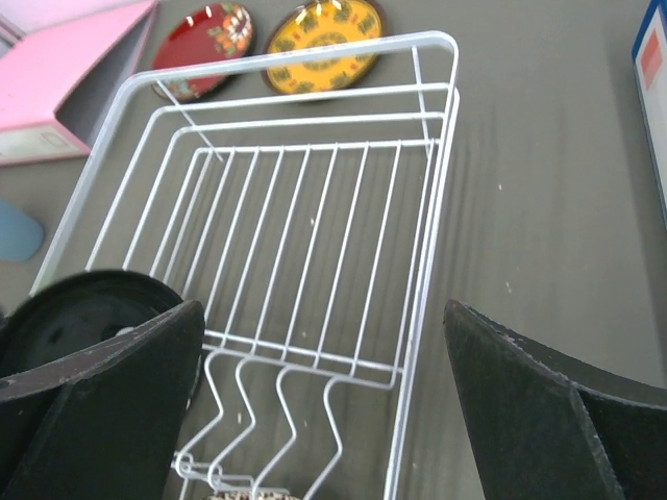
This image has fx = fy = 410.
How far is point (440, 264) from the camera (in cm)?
33.3
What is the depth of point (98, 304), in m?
0.31
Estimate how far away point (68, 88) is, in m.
0.51
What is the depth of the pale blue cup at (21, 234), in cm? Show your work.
True size ≈ 6.2 cm
Edge pixels: (21, 211), (21, 260)
Apparent size = 260 - 211 = 49 px
Distance from the camera = focal length · true size / apparent size = 410 · 6.2 / 49 = 51.9 cm
